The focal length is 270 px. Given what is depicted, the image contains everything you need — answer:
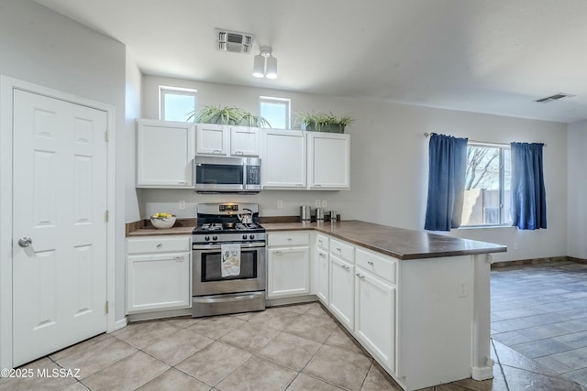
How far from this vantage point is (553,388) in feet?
6.06

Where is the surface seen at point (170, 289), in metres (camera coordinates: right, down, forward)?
(-1.30, 1.00, 2.85)

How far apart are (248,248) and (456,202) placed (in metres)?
3.60

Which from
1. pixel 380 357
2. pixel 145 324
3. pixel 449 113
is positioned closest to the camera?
pixel 380 357

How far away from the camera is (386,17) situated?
2.26 metres

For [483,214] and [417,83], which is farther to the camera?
[483,214]

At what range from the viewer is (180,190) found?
11.4ft

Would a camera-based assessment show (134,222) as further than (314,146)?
No

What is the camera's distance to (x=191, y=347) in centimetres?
234

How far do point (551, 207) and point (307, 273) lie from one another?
17.6 feet

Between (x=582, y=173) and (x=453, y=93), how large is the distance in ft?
12.1

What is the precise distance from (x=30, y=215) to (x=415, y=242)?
302 centimetres

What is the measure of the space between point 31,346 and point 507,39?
4851 millimetres

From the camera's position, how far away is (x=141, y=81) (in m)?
3.35

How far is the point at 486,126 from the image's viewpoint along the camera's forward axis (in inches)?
192

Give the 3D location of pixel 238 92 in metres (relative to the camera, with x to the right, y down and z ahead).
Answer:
(-0.76, -1.41, 3.71)

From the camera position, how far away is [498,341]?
2477mm

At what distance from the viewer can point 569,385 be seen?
187 cm

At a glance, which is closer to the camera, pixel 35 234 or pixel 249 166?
pixel 35 234

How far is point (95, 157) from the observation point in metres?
2.49

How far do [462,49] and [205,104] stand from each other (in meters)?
3.02

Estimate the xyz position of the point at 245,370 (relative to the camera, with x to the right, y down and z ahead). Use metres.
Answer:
(-0.36, 1.32, 2.03)

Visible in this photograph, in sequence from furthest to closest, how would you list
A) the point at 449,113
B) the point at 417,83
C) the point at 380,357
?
1. the point at 449,113
2. the point at 417,83
3. the point at 380,357
